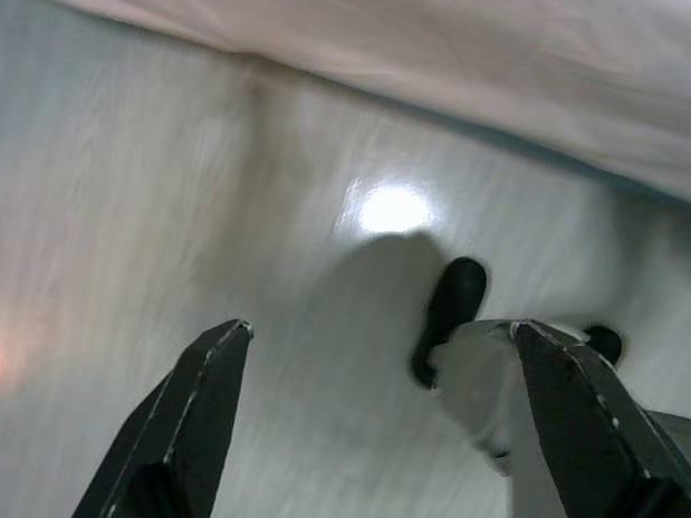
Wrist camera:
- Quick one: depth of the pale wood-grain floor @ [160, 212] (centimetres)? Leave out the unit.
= 62.1
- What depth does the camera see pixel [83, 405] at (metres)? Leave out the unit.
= 0.656
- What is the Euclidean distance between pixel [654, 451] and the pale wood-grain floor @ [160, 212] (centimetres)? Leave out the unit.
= 63.6
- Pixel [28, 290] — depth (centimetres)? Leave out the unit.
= 64.5
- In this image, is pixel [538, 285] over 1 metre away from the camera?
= nope
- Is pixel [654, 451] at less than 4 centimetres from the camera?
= nope
